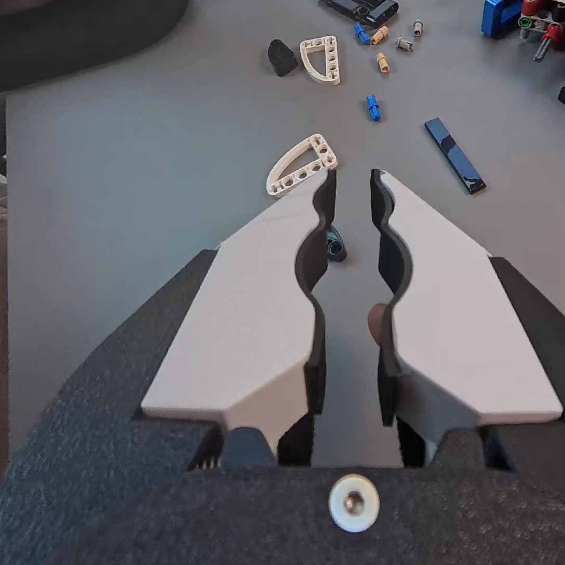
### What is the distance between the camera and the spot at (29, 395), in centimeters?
Approximately 22.2 centimeters

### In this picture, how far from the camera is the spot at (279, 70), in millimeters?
Approximately 241 millimeters

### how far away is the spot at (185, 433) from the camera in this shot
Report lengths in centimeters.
Approximately 6.9 centimeters

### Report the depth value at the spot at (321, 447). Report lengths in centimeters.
Approximately 17.1 centimeters

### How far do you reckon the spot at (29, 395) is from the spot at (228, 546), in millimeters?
Approximately 199 millimeters

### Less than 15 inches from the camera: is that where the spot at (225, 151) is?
Yes

